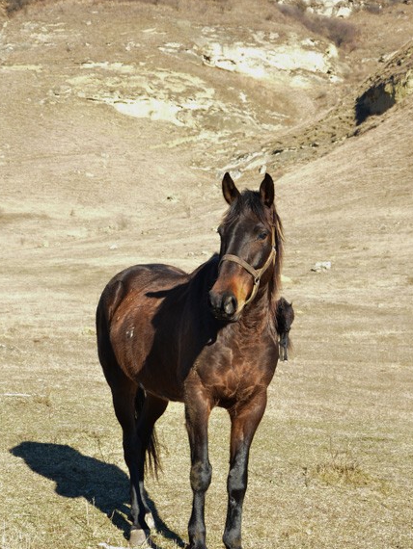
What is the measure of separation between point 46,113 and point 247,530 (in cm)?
7710

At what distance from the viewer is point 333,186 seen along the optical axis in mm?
55243

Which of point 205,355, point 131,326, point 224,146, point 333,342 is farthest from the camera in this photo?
point 224,146

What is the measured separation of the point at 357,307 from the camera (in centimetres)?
2925

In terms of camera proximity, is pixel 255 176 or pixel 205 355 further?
pixel 255 176

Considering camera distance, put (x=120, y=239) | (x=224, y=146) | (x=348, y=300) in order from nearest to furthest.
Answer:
(x=348, y=300), (x=120, y=239), (x=224, y=146)

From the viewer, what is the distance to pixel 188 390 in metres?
6.43

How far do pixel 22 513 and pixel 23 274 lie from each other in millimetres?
32734

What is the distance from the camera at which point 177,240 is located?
46264 mm

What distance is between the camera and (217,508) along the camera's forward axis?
26.8 ft

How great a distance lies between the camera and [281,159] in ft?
226

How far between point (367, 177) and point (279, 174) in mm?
11538

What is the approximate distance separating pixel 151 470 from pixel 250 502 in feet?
4.07

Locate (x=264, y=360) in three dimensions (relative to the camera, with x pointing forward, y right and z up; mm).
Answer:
(6504, 519, -768)

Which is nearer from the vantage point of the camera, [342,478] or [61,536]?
[61,536]

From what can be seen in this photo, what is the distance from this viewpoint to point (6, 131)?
75350 millimetres

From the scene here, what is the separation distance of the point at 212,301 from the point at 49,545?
9.59 feet

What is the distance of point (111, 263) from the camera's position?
40593mm

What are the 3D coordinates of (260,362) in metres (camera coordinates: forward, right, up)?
(6.47, 0.47, -0.78)

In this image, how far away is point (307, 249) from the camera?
41465mm

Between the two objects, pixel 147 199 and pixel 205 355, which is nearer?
pixel 205 355

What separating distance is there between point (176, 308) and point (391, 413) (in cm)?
892

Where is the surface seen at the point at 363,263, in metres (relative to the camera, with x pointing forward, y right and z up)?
(37.14, 7.94, 0.56)
